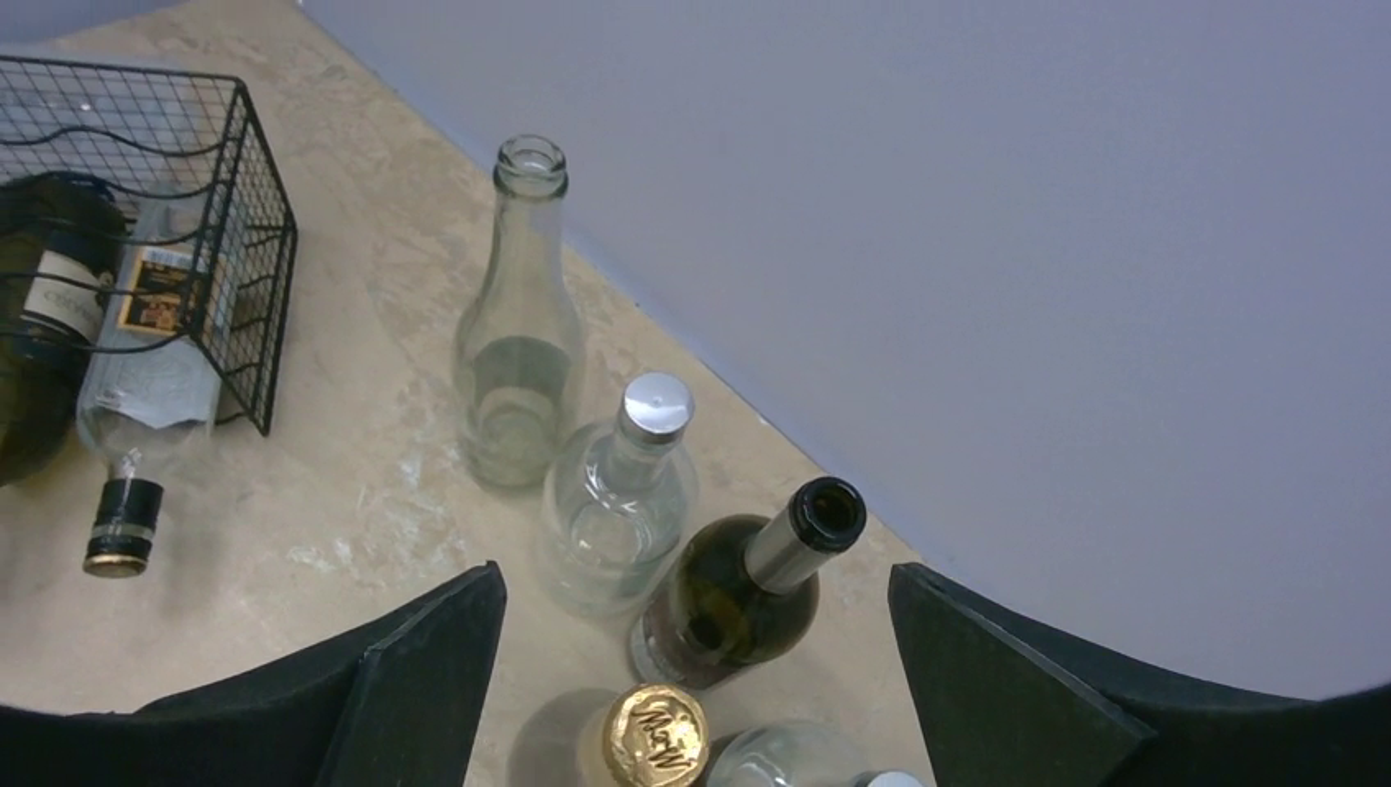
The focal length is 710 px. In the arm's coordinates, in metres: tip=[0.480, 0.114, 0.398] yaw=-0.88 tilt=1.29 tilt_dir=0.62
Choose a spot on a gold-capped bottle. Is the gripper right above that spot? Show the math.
Gold-capped bottle: at (645, 738)
Where the gripper would land: (547, 753)
Gap right in the image ≈ 0.002 m
Gap up in the image ≈ -0.024 m, after correcting for the viewing angle (in raw pixels, the point is above the landing spot)
Image right, in the arm's axes = (cos(yaw), sin(yaw)) = (cos(-0.88), sin(-0.88)) = (0.637, -0.771)
Image up, in the arm's axes = (-sin(yaw), cos(yaw)) = (0.771, 0.637)
Move = gap right × image right + gap up × image up = 0.002 × (0.637, -0.771) + (-0.024) × (0.771, 0.637) = (-0.017, -0.017) m
Target = tip + move = (0.480, 0.114) + (-0.017, -0.017) = (0.463, 0.097) m
Length of the move = √((-0.017)² + (-0.017)²) = 0.024 m
Lined up (within 0.02 m)? 0.024 ≥ 0.02, so no
